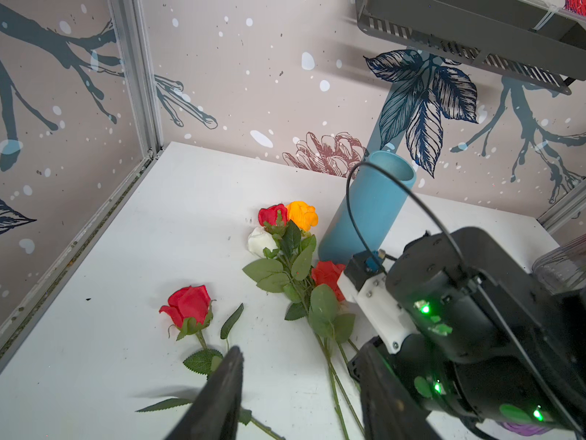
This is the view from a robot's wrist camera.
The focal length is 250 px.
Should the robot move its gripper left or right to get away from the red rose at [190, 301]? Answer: Right
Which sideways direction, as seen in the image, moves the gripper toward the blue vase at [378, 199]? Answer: Right
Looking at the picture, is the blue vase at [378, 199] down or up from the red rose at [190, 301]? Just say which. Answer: Up
